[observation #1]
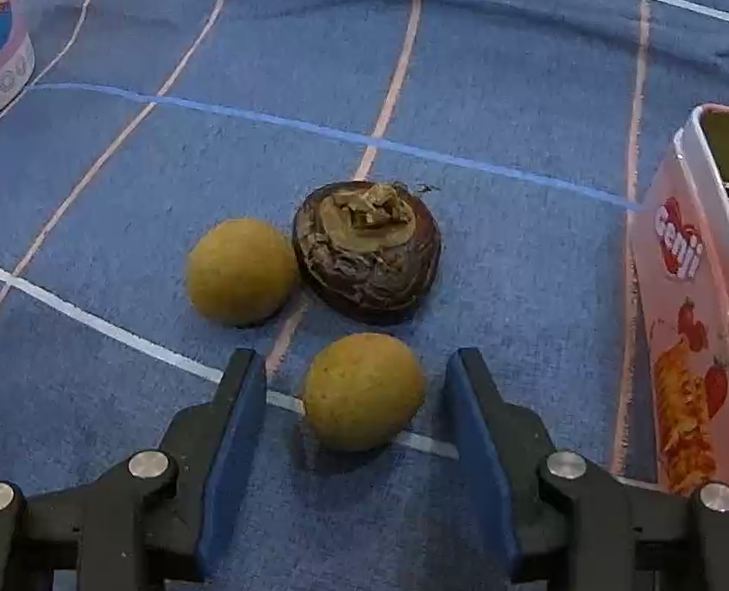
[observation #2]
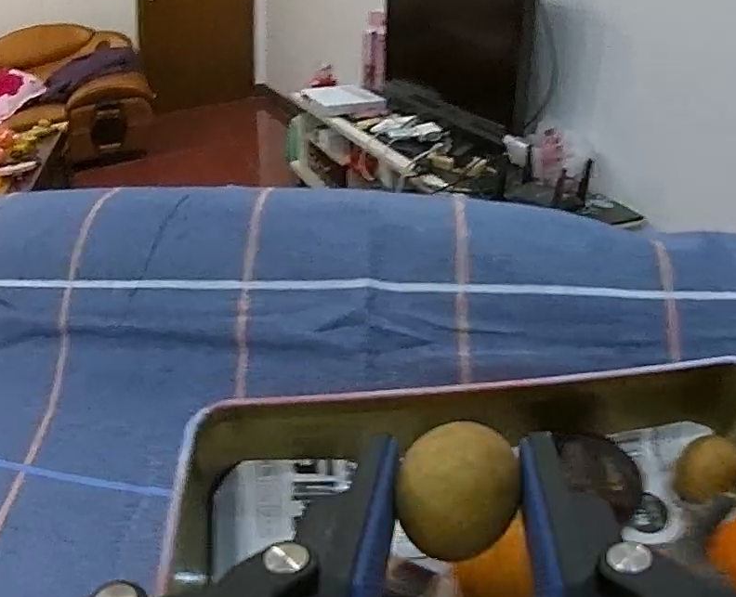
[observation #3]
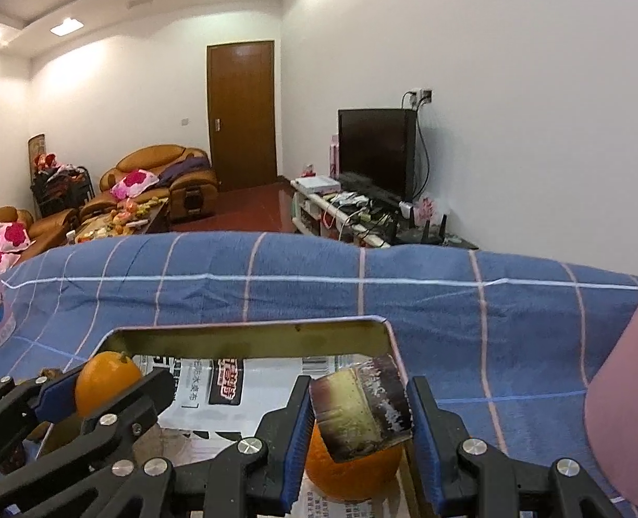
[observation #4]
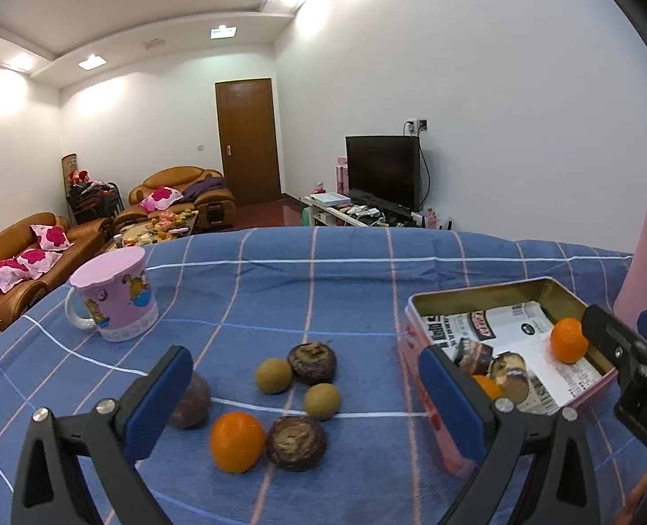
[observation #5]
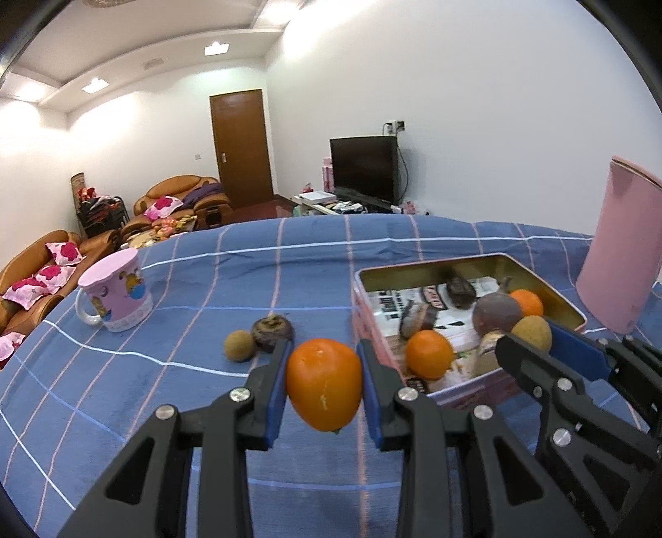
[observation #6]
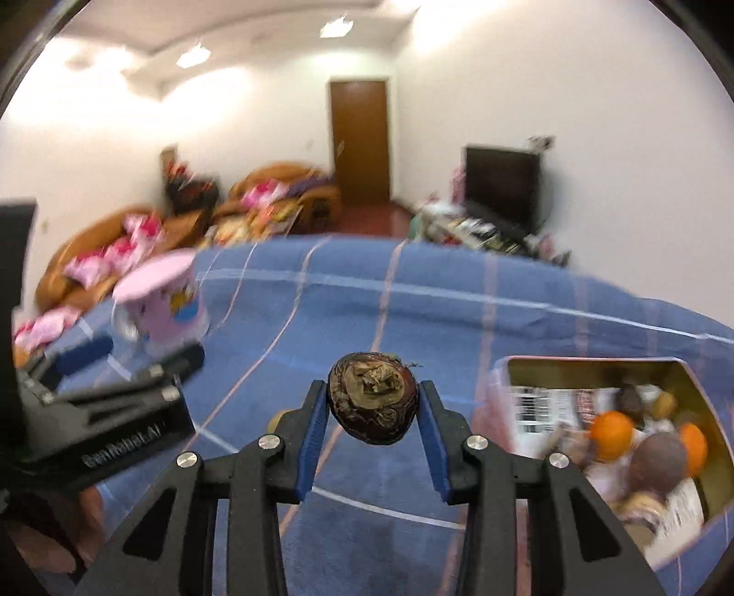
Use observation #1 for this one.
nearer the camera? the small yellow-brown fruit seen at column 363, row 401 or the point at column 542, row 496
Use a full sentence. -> Measured from the camera, the closer of the small yellow-brown fruit seen at column 363, row 401 and the point at column 542, row 496 is the point at column 542, row 496.
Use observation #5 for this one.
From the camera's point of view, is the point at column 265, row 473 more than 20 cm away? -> nope
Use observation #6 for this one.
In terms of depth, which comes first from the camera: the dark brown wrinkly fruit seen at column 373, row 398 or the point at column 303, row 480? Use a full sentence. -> Between the dark brown wrinkly fruit seen at column 373, row 398 and the point at column 303, row 480, the one that comes first in depth is the point at column 303, row 480.
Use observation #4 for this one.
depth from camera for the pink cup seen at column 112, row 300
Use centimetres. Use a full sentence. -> The pink cup seen at column 112, row 300 lies at roughly 22 cm from the camera.
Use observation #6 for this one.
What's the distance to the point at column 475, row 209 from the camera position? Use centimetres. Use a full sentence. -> The distance between the lens and the point at column 475, row 209 is 171 cm.
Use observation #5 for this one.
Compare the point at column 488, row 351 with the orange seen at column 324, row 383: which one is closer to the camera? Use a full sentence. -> Between the orange seen at column 324, row 383 and the point at column 488, row 351, the nearer to the camera turns out to be the orange seen at column 324, row 383.
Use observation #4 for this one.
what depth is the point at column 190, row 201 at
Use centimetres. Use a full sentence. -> Seen from the camera, the point at column 190, row 201 lies at a depth of 300 cm.
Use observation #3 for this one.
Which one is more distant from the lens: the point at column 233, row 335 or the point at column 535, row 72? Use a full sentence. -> Depth comparison of the point at column 233, row 335 and the point at column 535, row 72: the farther is the point at column 535, row 72.
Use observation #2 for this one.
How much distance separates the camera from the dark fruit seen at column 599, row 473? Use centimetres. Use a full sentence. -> The depth of the dark fruit seen at column 599, row 473 is 16 cm.
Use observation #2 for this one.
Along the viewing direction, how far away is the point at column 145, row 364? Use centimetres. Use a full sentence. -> The z-distance from the camera to the point at column 145, row 364 is 23 cm.
